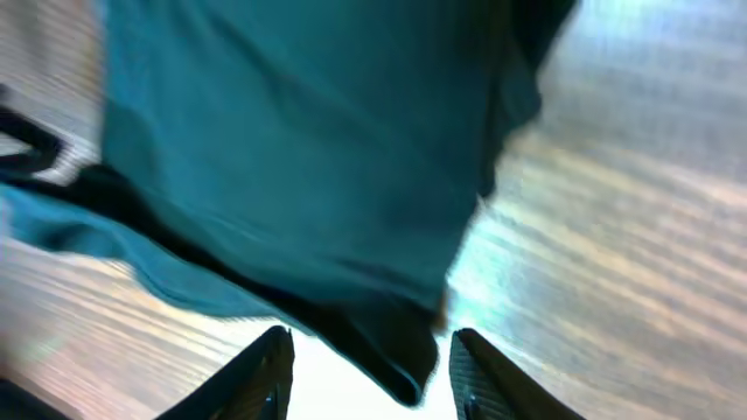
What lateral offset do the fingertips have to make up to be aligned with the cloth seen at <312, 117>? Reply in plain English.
Taken left-right from the claw, the cloth seen at <312, 117> is located 0.023 m left.
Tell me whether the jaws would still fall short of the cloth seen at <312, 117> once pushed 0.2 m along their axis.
No
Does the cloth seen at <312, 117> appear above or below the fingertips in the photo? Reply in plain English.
In the photo, the cloth seen at <312, 117> is above the fingertips.
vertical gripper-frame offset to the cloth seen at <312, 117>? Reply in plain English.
From the hand camera's perspective, the cloth seen at <312, 117> is offset from the gripper centerline by 0.042 m up.
